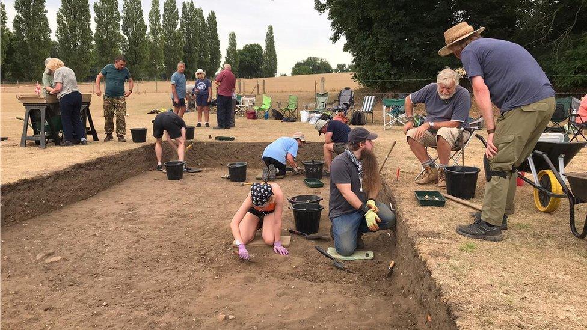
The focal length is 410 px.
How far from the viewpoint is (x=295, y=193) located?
679cm

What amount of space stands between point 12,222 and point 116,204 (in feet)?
4.37

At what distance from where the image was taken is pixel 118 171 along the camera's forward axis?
24.3ft

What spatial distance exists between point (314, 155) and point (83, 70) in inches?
1600

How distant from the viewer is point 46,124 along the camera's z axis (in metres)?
8.48

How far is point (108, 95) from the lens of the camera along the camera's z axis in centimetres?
882

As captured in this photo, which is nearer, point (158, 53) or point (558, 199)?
point (558, 199)

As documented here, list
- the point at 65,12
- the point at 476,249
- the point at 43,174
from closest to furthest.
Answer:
the point at 476,249, the point at 43,174, the point at 65,12

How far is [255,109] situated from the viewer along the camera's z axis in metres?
16.5

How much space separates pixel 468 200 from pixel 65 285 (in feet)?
14.1

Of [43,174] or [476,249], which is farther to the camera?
[43,174]

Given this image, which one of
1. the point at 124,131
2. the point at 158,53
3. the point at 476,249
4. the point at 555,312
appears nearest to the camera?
the point at 555,312

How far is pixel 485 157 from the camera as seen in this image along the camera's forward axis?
142 inches

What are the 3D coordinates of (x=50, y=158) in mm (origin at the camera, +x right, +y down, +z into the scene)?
(-4026, -109, 6832)

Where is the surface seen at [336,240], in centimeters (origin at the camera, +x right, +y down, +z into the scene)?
(45, 80, 435)

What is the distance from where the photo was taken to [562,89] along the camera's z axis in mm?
15016

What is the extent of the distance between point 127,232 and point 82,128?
4.26 meters

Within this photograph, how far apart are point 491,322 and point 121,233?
421 centimetres

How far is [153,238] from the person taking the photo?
4.91 meters

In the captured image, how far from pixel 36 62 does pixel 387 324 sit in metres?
48.6

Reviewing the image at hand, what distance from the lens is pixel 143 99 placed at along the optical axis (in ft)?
85.4

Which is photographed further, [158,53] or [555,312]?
[158,53]

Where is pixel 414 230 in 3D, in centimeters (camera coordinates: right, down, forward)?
(109, 59, 373)
